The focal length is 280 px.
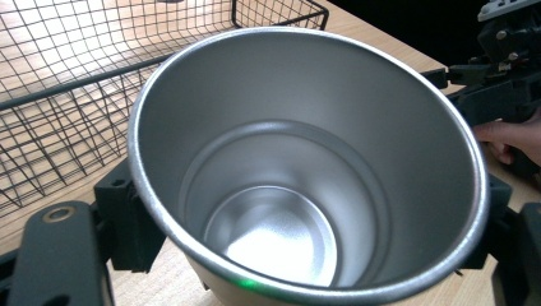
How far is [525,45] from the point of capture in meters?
0.215

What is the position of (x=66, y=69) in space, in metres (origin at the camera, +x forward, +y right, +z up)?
(0.297, -0.220, 0.091)

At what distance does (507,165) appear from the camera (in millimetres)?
285

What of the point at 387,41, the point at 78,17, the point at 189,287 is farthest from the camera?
the point at 387,41

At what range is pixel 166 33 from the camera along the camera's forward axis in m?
0.363

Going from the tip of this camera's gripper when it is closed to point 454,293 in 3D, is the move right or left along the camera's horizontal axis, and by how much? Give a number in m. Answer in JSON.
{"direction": "right", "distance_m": 0.129}

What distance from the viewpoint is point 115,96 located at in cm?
27.9

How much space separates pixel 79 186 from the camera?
210mm

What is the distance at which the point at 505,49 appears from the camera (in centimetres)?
22.2

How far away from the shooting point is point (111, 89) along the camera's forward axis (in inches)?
11.12

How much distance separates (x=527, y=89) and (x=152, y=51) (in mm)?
374

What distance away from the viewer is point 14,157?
21.7 centimetres

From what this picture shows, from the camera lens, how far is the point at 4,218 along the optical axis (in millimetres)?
189

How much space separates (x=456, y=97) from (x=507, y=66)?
0.141 feet

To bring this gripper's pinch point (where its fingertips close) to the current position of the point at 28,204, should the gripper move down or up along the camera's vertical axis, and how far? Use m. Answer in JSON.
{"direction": "down", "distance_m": 0.042}

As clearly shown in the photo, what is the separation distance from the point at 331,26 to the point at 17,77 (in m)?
0.410

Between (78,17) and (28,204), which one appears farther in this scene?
(78,17)

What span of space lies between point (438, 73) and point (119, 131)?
1.124 ft

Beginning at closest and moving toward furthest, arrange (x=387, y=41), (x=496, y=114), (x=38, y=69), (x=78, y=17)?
(x=496, y=114)
(x=38, y=69)
(x=78, y=17)
(x=387, y=41)

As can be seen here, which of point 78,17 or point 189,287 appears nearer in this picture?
point 189,287

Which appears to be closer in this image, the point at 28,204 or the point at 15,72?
the point at 28,204

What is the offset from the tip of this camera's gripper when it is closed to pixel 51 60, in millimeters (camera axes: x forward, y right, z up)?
(193, -245, 97)

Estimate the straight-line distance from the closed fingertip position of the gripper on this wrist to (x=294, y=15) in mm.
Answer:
414

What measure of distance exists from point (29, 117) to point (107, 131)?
71mm

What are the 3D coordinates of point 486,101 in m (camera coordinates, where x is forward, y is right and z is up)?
(0.229, 0.180, 0.043)

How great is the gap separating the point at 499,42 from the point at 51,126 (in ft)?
1.269

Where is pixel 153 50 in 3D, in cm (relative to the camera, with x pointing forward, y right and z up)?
(33.7, -14.3, 12.6)
